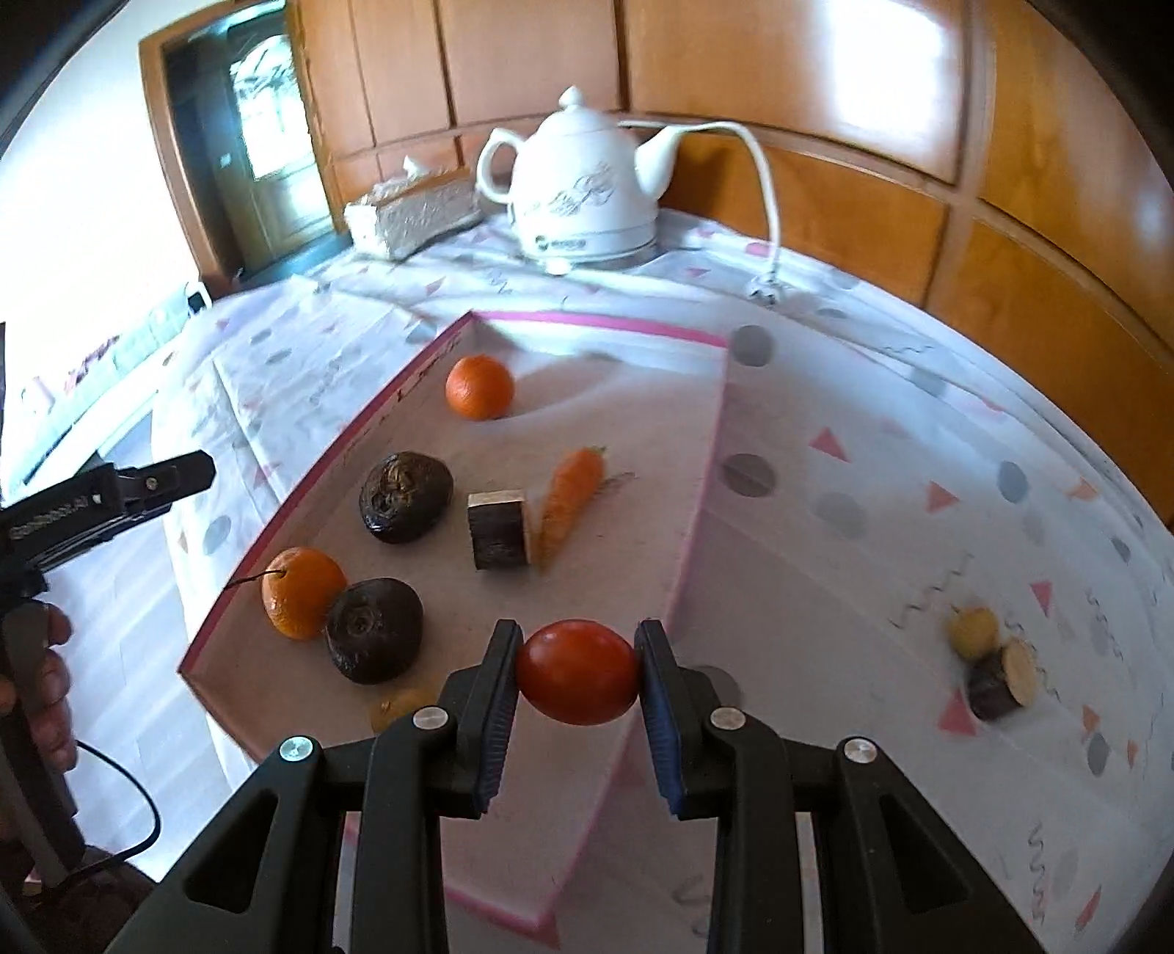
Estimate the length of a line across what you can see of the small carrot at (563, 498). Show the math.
True size ≈ 5.1 cm
Opposite edges: (538, 539), (596, 447)
Apparent size = √((596 - 538)² + (539 - 447)²) = 109 px
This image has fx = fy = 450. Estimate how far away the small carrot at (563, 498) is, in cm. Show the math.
Depth = focal length · true size / apparent size = 450 · 5.1 / 109 = 21.1 cm
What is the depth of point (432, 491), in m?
0.20
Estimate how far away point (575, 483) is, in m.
0.20
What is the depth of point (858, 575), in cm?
18.6
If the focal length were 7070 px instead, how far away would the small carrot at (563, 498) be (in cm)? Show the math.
Depth = focal length · true size / apparent size = 7070 · 5.1 / 109 = 330.8 cm
